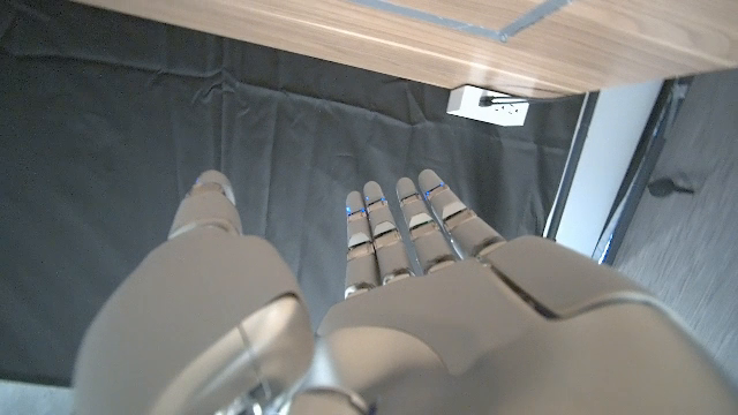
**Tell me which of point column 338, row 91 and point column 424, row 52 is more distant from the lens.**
Point column 338, row 91

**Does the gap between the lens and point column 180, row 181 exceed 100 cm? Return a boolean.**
False

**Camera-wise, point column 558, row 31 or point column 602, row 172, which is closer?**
Point column 558, row 31

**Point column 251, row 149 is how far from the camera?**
Approx. 54.9 cm

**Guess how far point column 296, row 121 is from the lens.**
Approx. 54.0 cm

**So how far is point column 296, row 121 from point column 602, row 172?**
Approx. 195.3 cm

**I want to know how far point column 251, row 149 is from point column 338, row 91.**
Approx. 21.5 cm

